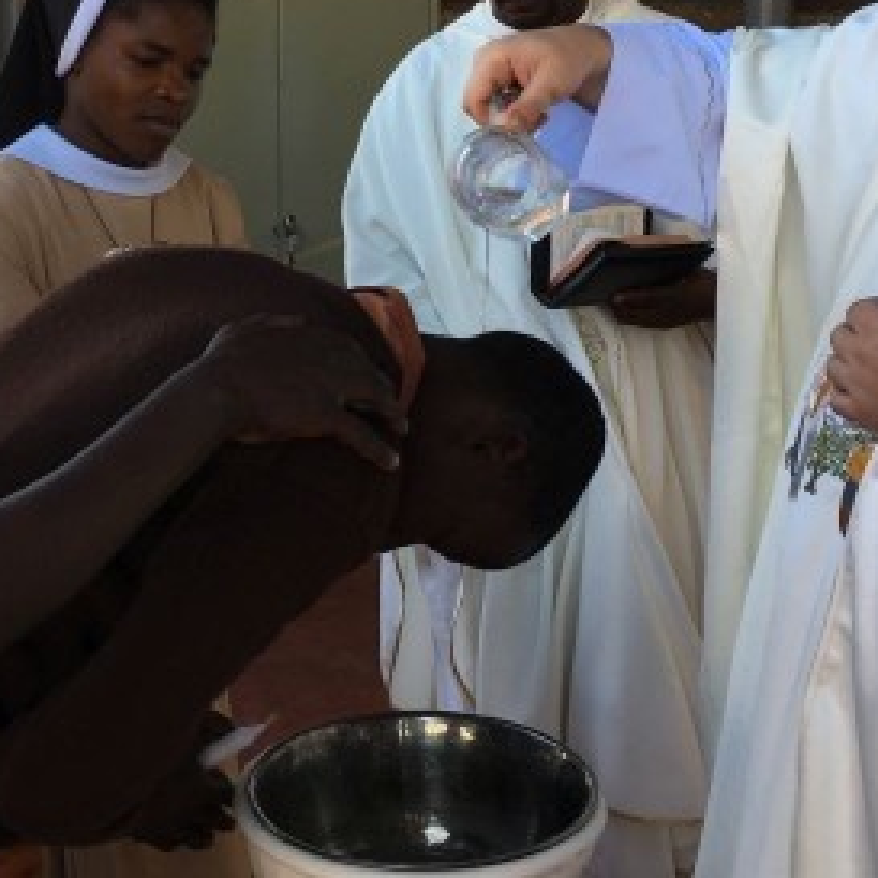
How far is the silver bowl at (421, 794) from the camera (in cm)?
175.8
